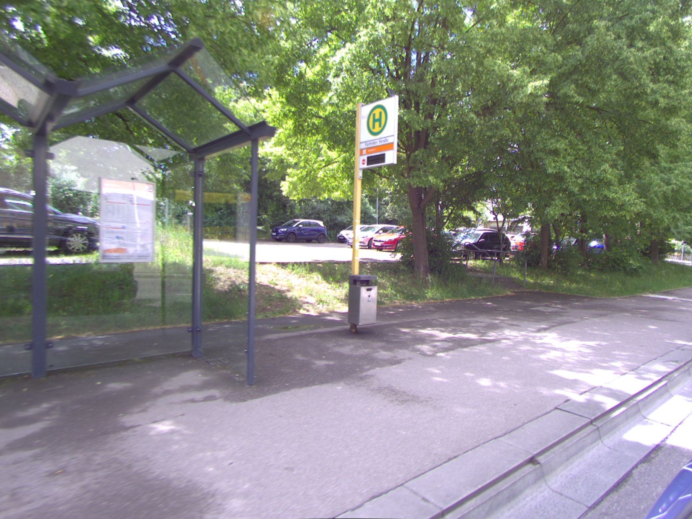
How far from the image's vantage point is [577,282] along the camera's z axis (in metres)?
16.4

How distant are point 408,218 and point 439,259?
5.67 ft

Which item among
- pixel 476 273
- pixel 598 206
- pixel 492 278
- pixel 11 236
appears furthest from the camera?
pixel 476 273

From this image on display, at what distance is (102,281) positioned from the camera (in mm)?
8118

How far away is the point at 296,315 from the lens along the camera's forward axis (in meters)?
8.10

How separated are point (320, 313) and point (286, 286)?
209cm

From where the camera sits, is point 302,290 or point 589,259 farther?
point 589,259

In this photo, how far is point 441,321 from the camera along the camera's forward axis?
25.2ft

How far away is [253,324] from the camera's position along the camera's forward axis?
7.10 meters

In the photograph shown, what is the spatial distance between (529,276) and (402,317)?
1037 centimetres

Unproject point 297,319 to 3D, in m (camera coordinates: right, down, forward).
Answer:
(-0.84, 1.00, 7.51)

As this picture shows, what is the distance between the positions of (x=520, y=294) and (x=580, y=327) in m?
5.21

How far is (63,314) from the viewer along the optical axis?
6.92 meters

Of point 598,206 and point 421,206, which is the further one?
point 421,206

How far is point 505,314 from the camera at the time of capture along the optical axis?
8748 mm

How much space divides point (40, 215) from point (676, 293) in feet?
60.5

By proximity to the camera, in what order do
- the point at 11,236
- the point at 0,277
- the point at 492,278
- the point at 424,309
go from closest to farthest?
the point at 0,277, the point at 424,309, the point at 11,236, the point at 492,278

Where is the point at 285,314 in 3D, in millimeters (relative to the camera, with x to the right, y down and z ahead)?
(-1131, 999, 8117)

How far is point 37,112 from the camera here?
11.2 feet

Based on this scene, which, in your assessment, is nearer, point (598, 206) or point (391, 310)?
point (391, 310)

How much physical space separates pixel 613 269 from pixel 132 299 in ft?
74.2

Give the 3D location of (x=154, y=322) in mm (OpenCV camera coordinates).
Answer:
(-3030, 963, 6838)

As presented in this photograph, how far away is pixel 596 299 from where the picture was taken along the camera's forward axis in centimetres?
1195
